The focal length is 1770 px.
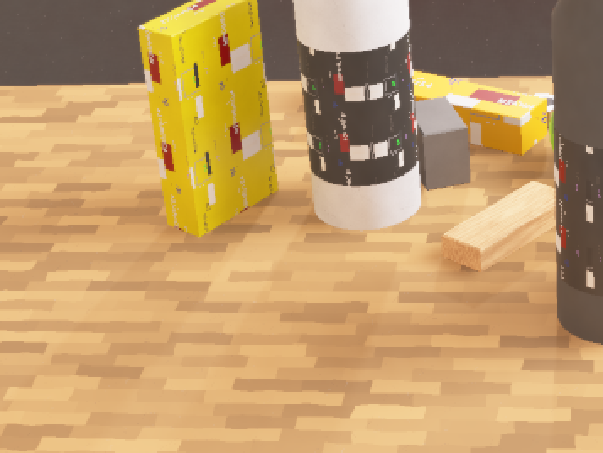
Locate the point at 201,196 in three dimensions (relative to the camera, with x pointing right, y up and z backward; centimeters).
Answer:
(-8.0, 2.4, -142.5)

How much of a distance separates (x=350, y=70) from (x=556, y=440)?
0.351 m

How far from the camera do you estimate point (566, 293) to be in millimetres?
1252

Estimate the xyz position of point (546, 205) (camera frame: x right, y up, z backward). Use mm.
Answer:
(192, 16, -1387)

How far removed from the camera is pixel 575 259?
122.9 centimetres

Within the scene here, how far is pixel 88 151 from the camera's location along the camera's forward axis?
1.594 metres

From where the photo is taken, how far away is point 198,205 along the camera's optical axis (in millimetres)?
1424

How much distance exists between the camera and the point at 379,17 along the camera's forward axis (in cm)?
133.8

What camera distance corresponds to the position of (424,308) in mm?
1312

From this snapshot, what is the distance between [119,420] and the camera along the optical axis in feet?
4.012

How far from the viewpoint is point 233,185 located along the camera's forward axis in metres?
1.450

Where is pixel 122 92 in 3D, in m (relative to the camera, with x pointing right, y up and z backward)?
(-0.171, 0.128, -1.698)

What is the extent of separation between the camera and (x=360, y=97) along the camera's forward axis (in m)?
1.364
